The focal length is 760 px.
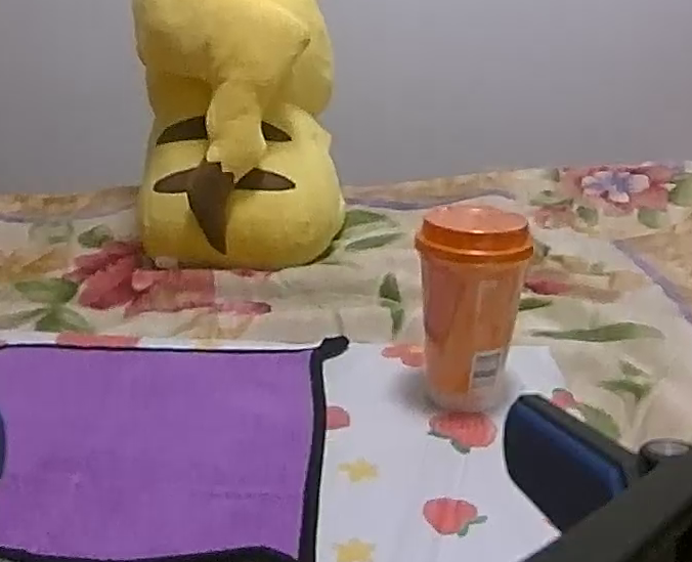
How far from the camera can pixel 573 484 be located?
0.357 ft

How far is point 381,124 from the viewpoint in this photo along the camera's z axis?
1808 millimetres

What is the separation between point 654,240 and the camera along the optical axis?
0.92 meters

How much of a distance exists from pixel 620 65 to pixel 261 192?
4.289 feet

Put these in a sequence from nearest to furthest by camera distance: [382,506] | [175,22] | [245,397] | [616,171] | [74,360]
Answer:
[382,506]
[245,397]
[74,360]
[175,22]
[616,171]

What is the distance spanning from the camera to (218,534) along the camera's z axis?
1.298ft

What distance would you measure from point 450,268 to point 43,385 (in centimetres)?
31.4

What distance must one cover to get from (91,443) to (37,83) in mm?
1532

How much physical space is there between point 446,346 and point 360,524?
0.15 metres

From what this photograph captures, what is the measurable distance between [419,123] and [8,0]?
1.07 meters

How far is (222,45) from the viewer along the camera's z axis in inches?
29.29

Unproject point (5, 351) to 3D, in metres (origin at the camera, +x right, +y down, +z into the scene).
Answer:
(-0.283, 0.063, 0.590)

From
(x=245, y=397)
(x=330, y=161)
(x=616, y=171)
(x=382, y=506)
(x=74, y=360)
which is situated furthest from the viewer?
(x=616, y=171)

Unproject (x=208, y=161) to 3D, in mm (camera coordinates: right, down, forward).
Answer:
(-142, -124, 772)

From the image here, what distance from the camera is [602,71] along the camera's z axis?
1.76m

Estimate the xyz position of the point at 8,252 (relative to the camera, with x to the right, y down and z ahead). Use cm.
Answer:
(-43.7, -3.3, 91.7)

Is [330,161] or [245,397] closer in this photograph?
[245,397]

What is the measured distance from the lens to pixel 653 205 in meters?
1.00

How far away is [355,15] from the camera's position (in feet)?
5.62

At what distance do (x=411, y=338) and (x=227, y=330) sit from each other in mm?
170

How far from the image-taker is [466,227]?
495mm

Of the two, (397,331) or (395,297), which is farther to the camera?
(395,297)

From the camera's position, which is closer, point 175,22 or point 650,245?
point 175,22
